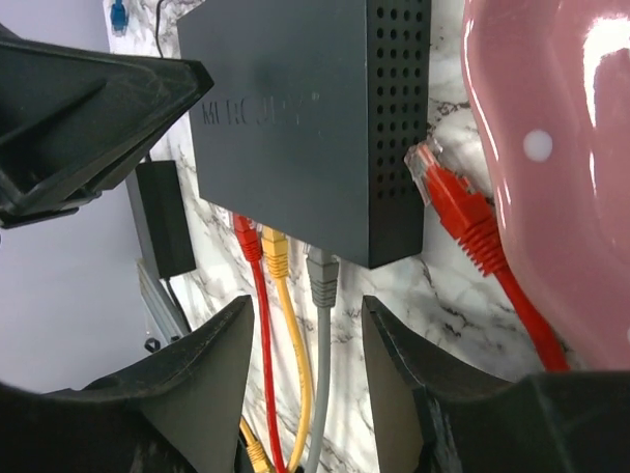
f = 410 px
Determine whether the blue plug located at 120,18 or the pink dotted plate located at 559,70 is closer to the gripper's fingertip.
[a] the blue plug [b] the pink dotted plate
b
